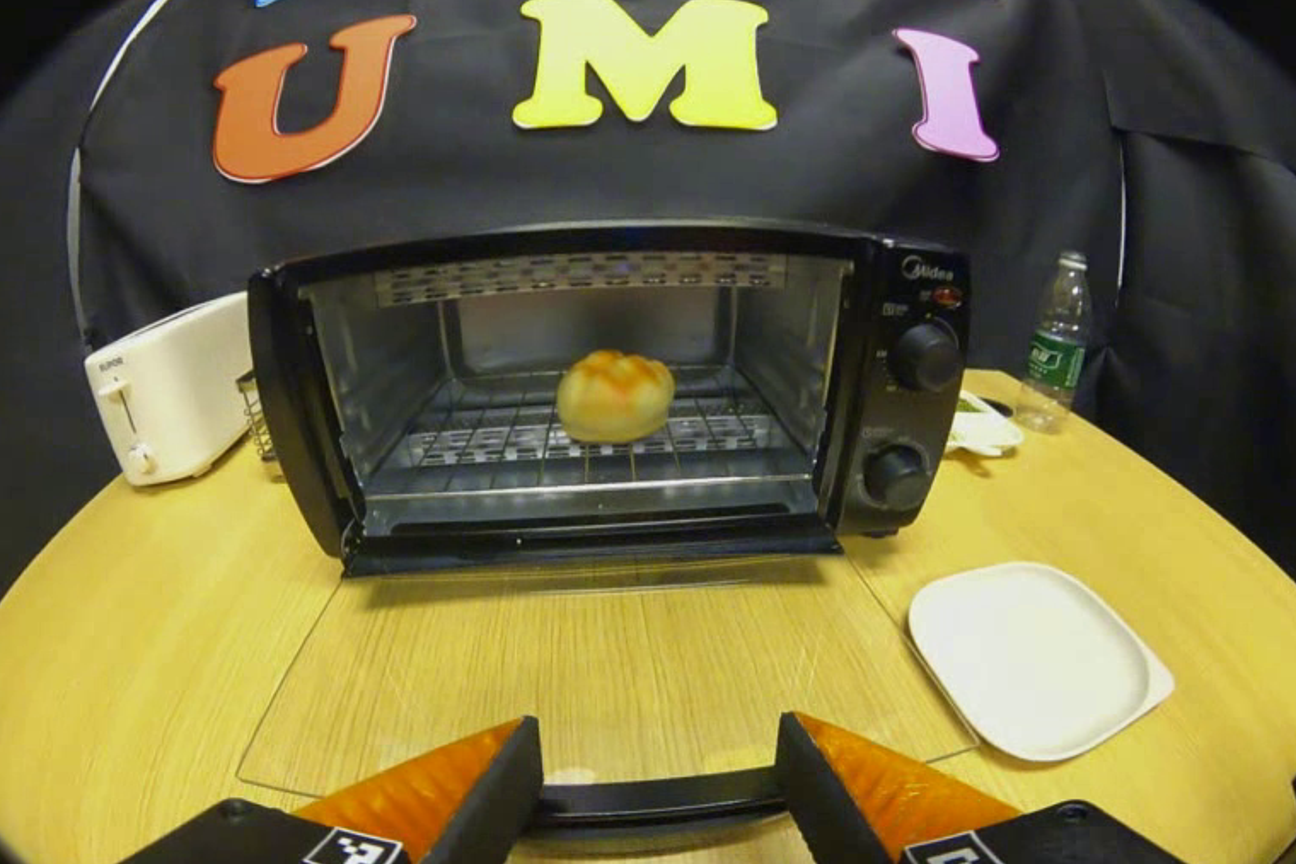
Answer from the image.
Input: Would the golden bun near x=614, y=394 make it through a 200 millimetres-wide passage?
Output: yes
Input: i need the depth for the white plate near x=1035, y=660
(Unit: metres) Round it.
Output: 0.21 metres
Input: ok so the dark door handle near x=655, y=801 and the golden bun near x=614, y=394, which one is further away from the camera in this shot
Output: the golden bun
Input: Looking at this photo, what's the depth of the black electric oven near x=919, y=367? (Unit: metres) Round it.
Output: 0.22 metres
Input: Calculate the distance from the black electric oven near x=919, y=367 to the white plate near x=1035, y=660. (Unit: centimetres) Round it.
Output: 17 centimetres
